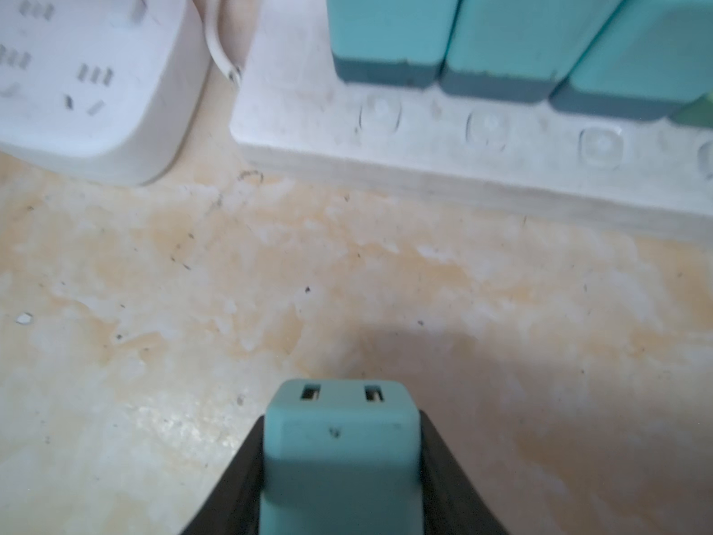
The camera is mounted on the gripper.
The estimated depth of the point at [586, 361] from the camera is 13.5 centimeters.
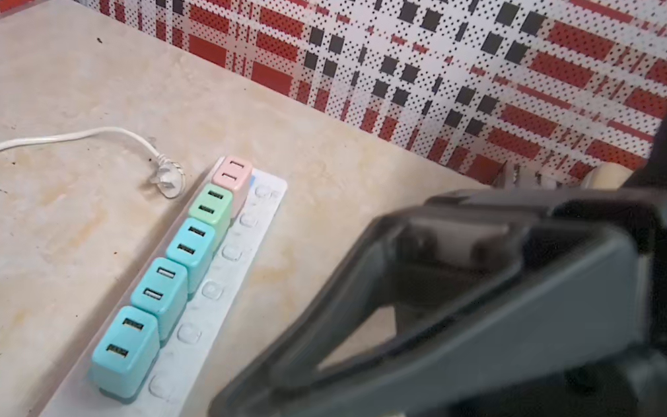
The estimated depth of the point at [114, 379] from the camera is 24.1 centimeters.
